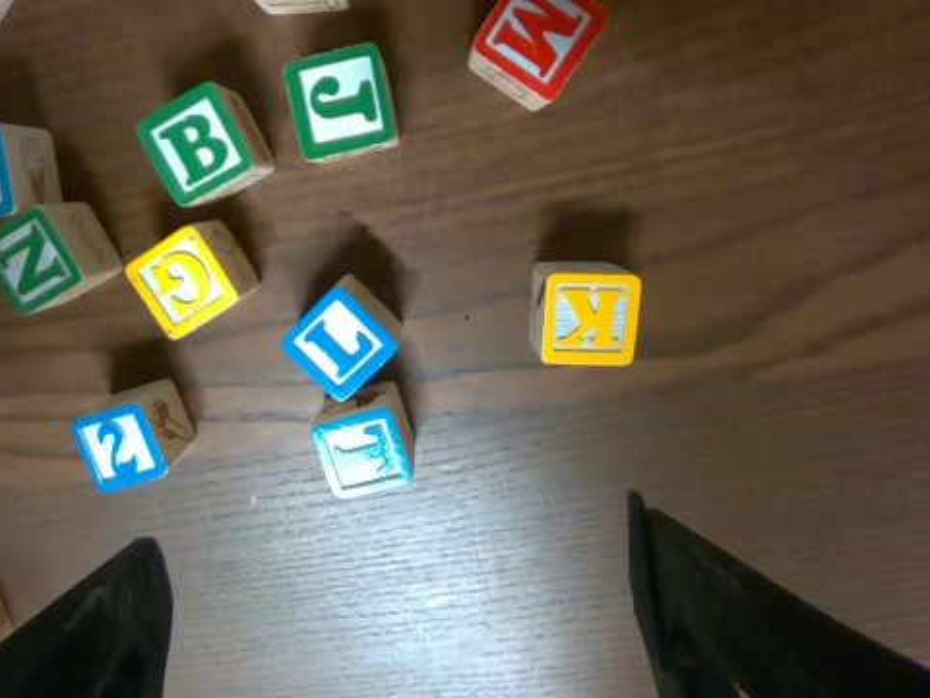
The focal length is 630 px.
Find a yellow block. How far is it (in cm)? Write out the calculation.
Position in the image: (194, 274)
Edge pixels: (147, 306), (237, 246)
Size in the image = √((237 − 147)² + (306 − 246)²) = 108 px
Real size ≈ 3.8 cm
Depth = focal length × real size ÷ size in the image = 630 × 3.8 ÷ 108 = 22.2 cm
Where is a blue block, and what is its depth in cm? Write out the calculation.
Position in the image: (121, 448)
Edge pixels: (106, 411), (134, 485)
Size in the image = √((134 − 106)² + (485 − 411)²) = 79 px
Real size ≈ 3.0 cm
Depth = focal length × real size ÷ size in the image = 630 × 3.0 ÷ 79 = 23.9 cm
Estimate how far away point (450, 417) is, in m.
0.249
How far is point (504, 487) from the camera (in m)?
0.255
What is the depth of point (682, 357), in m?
0.236
